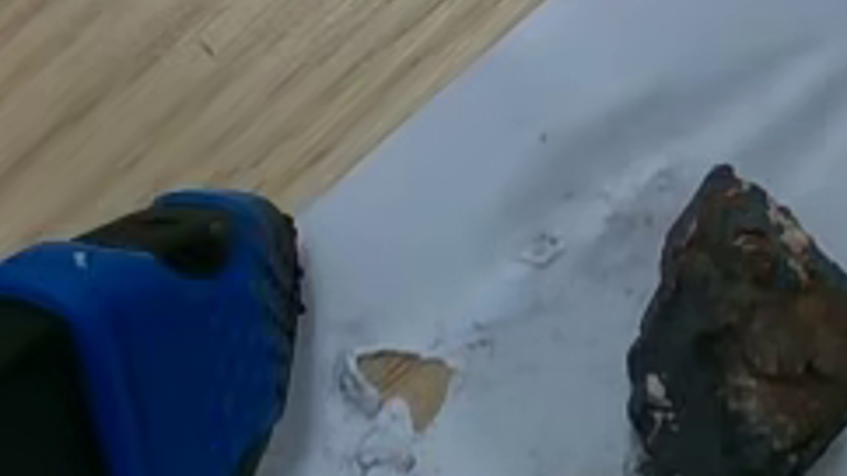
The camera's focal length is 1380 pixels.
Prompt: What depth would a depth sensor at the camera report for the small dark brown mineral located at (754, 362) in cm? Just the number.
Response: 10

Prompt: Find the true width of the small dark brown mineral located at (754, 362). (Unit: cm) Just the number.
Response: 2

